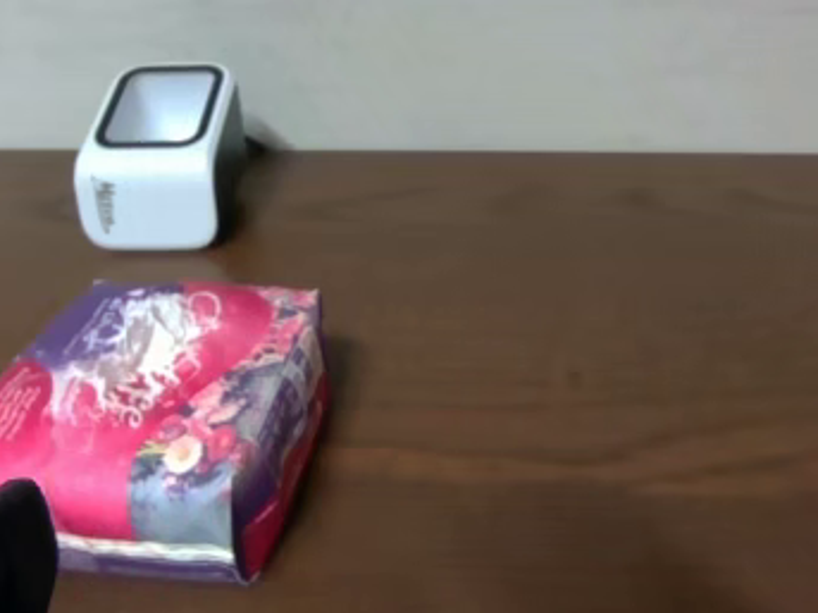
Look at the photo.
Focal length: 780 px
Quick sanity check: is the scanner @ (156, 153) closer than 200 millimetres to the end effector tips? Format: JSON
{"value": false}
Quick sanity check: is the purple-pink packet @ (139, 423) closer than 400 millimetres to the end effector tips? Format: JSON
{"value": true}
